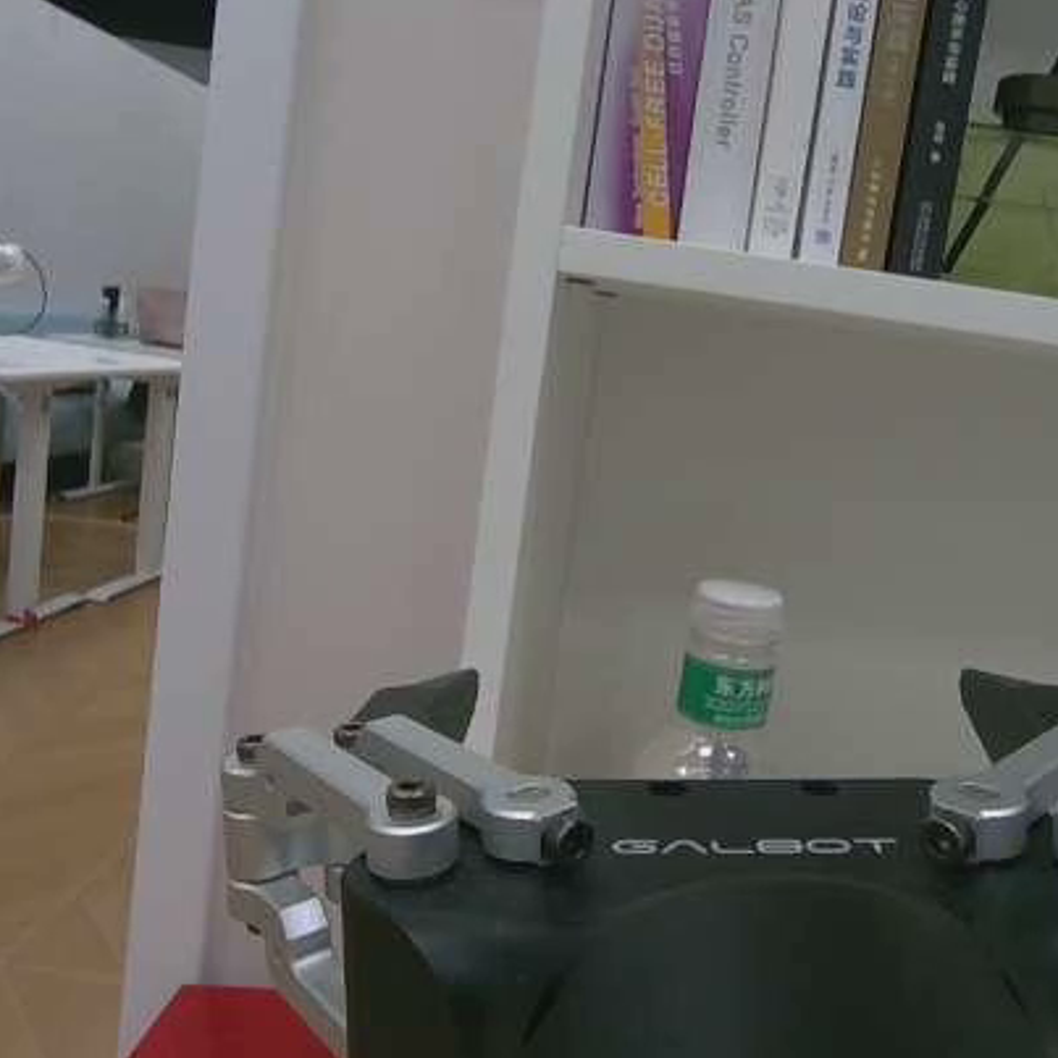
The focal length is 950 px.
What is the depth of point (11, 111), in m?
3.561
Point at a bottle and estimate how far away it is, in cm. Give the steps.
Position in the image: (725, 689)
Edge pixels: (681, 676), (769, 701)
Span in the image = √((769 − 681)² + (701 − 676)²) = 91 px
Actual span ≈ 3.8 cm
Depth = focal length × actual span / span in the image = 950 × 3.8 / 91 = 39.7 cm
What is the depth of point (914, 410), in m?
0.564
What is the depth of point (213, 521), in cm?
58.2
